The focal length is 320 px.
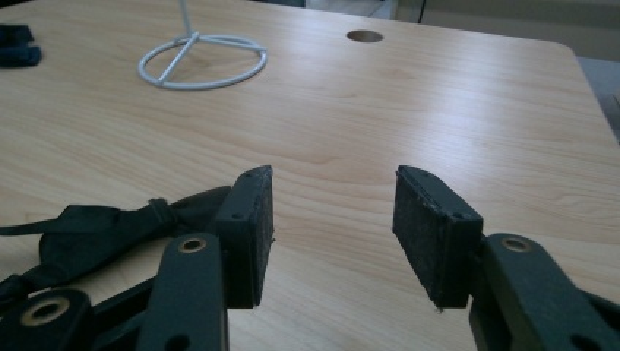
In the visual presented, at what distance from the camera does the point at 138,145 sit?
24.3 centimetres

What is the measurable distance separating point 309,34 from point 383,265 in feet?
1.146

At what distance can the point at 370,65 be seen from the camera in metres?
0.356

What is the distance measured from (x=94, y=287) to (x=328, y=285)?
11.6 cm

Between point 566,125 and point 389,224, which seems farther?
point 566,125

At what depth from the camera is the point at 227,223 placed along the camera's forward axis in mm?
71

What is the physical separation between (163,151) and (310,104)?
131 millimetres

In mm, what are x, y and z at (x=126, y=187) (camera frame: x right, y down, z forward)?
(-121, 8, 209)

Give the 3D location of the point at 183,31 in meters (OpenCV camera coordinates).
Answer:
(-0.169, -0.193, 0.425)

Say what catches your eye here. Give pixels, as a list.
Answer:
- black tie (95, 230)

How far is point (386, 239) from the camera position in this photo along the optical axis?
0.181 m

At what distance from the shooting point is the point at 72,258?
152 mm

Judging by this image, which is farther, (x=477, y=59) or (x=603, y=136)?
(x=477, y=59)

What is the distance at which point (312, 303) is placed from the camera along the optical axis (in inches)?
6.02

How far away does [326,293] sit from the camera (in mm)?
157

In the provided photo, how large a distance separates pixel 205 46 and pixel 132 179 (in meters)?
0.238

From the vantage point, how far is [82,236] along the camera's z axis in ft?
0.523

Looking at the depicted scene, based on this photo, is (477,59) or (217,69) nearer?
(217,69)
